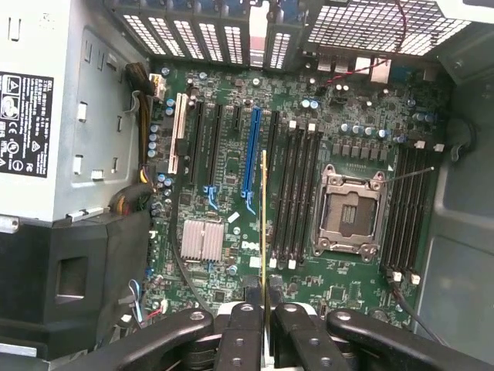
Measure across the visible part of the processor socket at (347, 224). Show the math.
Actual span ~ 8.3 cm
Opposite edges: (344, 252), (354, 177)
Span in the image = sqrt((354 - 344)**2 + (252 - 177)**2) = 76 px
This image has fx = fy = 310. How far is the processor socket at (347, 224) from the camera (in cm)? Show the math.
Depth = focal length * actual span / span in the image = 310 * 8.3 / 76 = 33.9 cm
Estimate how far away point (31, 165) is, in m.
0.197
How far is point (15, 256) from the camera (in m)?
0.199
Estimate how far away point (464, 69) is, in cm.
26.4
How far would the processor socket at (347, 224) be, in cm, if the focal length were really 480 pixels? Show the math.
Depth = focal length * actual span / span in the image = 480 * 8.3 / 76 = 52.4 cm
